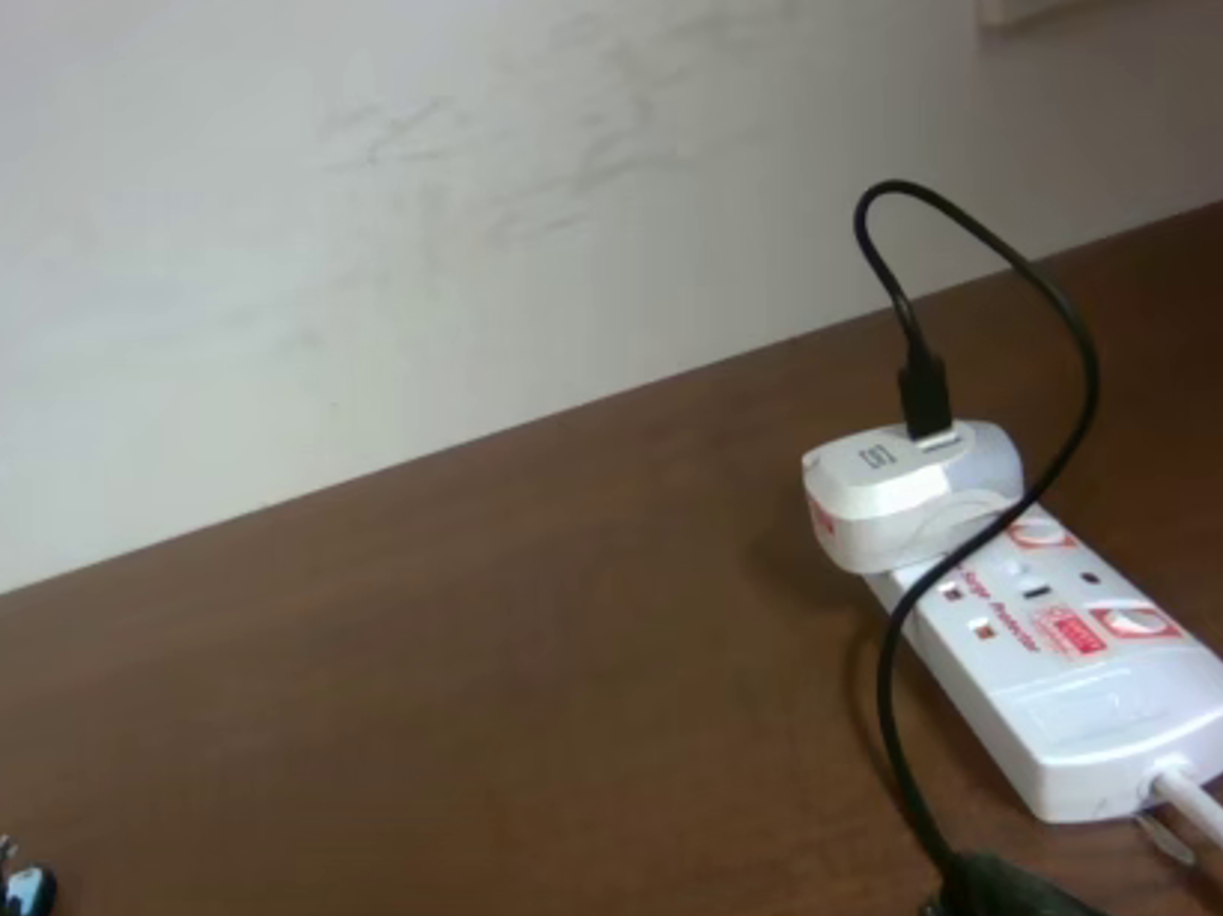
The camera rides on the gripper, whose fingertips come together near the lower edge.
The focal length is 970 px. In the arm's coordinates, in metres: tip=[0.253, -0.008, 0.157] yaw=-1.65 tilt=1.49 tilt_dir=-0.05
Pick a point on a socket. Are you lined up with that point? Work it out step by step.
Socket: at (1084, 663)
Spot straight below the gripper: below the picture
Gap right in the picture ≈ 0.137 m
Gap up in the picture ≈ 0.161 m
Picture right, in the arm's axes = (cos(yaw), sin(yaw)) = (cos(-1.65), sin(-1.65)) = (-0.079, -0.997)
Picture up, in the arm's axes = (-sin(yaw), cos(yaw)) = (0.997, -0.079)
Move = gap right * picture right + gap up * picture up = 0.137 * (-0.079, -0.997) + 0.161 * (0.997, -0.079) = (0.150, -0.149) m
Target = tip + move = (0.253, -0.008) + (0.150, -0.149) = (0.403, -0.157) m
Length of the move = sqrt(0.150^2 + (-0.149)^2) = 0.211 m
Lined up (within 0.02 m)? 0.211 >= 0.02, so no
